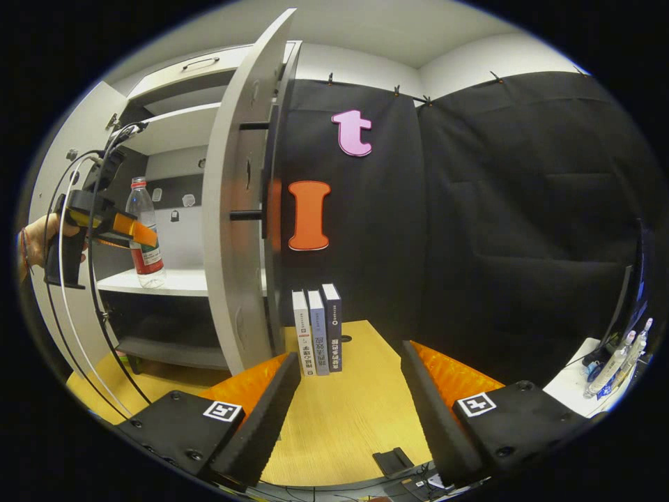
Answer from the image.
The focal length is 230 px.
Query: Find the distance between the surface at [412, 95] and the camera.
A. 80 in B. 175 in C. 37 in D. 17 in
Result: C.
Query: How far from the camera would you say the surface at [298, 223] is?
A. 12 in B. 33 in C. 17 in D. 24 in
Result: B.
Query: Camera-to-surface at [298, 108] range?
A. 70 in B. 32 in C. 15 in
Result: B.
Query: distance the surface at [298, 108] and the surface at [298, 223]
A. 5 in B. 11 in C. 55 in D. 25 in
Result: D.
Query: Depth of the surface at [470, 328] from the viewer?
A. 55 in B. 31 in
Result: B.
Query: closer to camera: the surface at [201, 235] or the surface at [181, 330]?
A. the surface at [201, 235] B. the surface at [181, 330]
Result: B.
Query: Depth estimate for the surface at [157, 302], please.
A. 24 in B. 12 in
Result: A.
